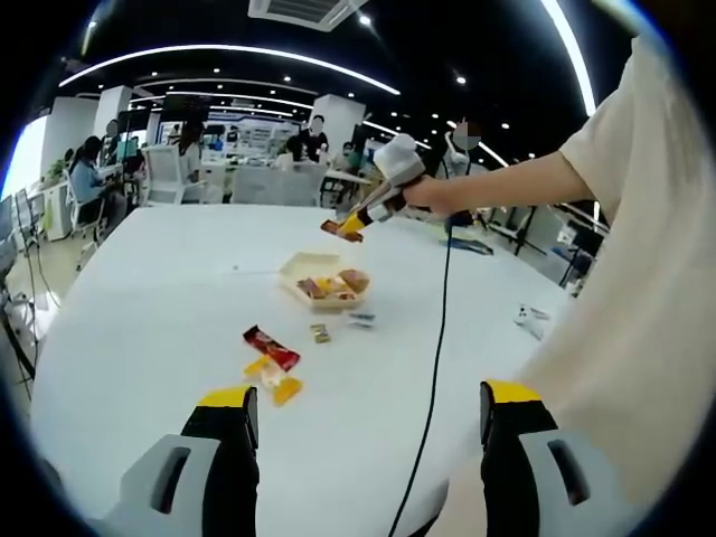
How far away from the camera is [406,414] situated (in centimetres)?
30.5

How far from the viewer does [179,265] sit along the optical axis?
0.45m

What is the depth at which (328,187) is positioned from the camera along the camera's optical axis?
4094mm

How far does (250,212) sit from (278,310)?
2.104 ft

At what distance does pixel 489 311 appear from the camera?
666mm

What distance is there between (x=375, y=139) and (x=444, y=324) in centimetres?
585.4

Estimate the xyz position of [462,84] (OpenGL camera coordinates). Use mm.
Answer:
(1662, 3245, -2769)

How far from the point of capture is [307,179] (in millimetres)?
1242

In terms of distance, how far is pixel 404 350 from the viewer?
43.0cm

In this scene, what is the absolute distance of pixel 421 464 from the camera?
0.23 meters

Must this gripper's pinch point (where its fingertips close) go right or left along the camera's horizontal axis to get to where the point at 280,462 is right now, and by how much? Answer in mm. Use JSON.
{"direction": "left", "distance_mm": 94}

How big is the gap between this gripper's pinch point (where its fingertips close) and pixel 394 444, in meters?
0.22

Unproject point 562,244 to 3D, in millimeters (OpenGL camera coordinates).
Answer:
(4446, 720, -3928)

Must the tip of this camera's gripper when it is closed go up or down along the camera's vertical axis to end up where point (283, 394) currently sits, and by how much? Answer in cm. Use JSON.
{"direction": "down", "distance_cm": 10.6}

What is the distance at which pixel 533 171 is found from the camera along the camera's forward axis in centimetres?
25.4

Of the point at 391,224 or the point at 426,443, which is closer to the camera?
the point at 426,443

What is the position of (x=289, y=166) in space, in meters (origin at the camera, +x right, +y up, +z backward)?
(-0.734, 1.078, -2.064)

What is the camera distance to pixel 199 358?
0.28 meters

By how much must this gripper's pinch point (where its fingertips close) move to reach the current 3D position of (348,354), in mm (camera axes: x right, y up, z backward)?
(-24, -81, -264)

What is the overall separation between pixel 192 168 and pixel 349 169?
9.165ft

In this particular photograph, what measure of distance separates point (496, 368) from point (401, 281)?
0.36 meters

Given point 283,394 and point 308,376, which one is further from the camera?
point 308,376

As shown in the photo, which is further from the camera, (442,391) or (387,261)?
(387,261)

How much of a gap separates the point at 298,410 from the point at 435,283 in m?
0.58

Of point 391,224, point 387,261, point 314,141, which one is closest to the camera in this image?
point 387,261

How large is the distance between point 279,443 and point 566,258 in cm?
555.3

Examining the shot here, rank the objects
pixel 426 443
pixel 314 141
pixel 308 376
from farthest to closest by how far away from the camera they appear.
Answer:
pixel 314 141, pixel 308 376, pixel 426 443
